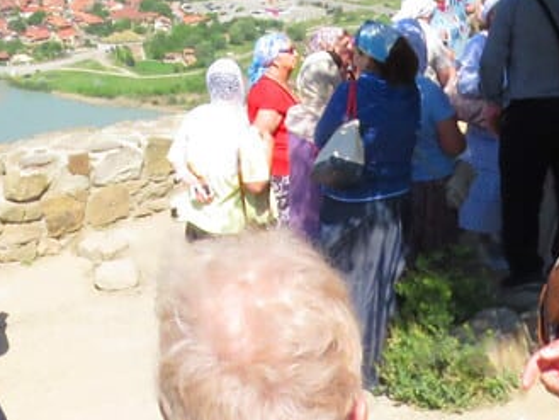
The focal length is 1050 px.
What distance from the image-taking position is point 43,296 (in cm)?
654

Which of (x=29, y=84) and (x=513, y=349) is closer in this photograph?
(x=513, y=349)

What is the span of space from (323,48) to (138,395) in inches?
77.2

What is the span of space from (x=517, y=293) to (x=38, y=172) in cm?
328

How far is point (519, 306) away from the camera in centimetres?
497

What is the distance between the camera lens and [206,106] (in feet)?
15.9

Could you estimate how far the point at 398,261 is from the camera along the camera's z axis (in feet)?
15.2

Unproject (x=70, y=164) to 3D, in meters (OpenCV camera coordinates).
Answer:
(-1.42, -0.31, 7.01)

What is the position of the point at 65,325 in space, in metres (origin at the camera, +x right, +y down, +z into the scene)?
(-1.27, 0.69, 6.18)

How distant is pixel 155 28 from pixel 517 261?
44.6ft

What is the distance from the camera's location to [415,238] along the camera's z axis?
5083 millimetres

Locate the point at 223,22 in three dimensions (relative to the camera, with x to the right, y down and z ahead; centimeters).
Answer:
(-85, -281, 1577)

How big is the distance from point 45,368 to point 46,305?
785mm

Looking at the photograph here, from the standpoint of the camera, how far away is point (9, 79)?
53.0ft

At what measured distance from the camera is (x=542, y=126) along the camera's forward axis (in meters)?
4.60

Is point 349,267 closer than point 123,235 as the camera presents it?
Yes

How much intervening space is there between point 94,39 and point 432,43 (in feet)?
42.4

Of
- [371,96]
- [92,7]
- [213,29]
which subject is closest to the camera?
[371,96]

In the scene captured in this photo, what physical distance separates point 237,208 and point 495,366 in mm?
1249

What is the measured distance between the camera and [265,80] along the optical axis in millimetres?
4968

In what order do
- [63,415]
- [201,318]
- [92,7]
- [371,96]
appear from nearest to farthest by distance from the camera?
[201,318] → [371,96] → [63,415] → [92,7]

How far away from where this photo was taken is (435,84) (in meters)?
4.80

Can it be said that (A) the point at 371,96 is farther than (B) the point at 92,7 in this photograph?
No
